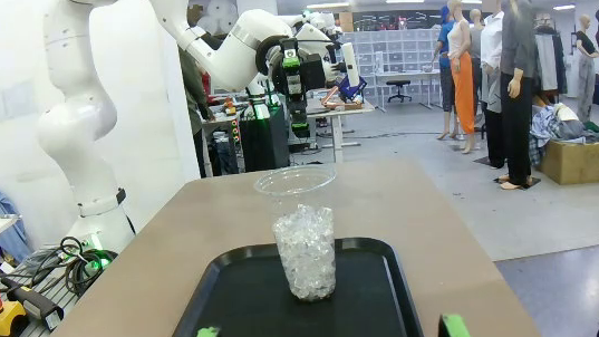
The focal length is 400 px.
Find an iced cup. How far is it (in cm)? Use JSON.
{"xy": [302, 231], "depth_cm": 43.0}
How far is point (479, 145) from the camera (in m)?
4.240
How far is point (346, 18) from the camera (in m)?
5.307
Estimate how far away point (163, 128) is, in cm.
179.3
